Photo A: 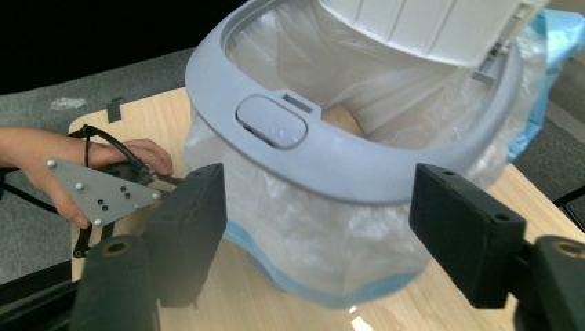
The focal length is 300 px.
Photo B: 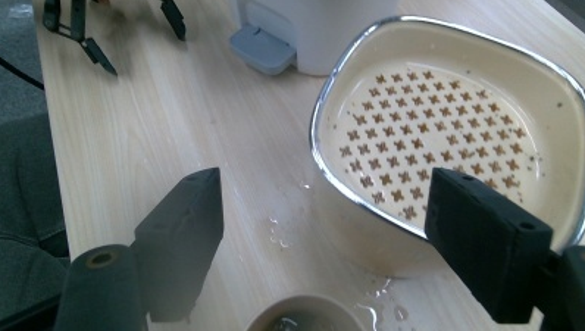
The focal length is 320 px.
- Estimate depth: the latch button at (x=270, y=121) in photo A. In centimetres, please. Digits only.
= 15.6
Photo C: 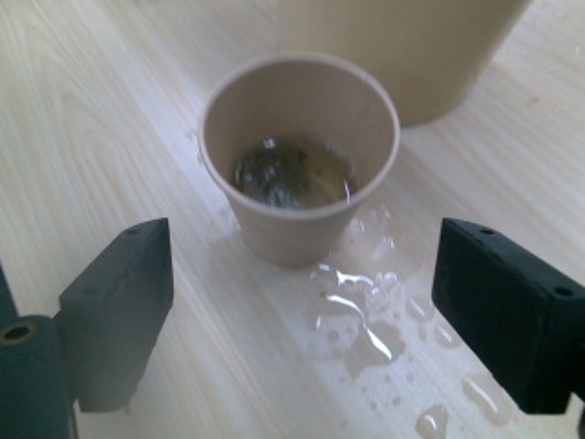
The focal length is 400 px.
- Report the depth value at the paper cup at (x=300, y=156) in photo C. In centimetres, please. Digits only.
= 19.7
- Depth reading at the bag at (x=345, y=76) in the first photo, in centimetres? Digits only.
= 32.7
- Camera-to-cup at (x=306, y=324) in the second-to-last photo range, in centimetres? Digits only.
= 21.3
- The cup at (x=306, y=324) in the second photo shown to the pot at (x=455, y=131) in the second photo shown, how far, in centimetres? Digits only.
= 15.9
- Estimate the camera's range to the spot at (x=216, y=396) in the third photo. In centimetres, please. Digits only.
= 18.0
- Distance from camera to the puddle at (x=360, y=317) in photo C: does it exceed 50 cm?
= No.
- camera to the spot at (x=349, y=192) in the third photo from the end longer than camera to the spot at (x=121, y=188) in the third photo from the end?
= No.
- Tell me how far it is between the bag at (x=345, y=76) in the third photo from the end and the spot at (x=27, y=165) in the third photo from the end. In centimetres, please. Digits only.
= 34.8
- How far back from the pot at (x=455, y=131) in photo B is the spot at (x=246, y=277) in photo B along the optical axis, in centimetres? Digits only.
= 5.9
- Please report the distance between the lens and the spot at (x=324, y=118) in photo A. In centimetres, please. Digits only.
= 33.8
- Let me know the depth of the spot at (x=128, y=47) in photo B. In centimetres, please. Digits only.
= 37.1
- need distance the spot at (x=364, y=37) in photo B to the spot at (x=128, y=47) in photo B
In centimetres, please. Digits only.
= 29.5
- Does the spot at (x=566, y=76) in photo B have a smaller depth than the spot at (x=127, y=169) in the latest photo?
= Yes.
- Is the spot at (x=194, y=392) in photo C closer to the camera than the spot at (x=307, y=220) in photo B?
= Yes.
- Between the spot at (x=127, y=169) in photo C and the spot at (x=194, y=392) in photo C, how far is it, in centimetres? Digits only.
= 13.2
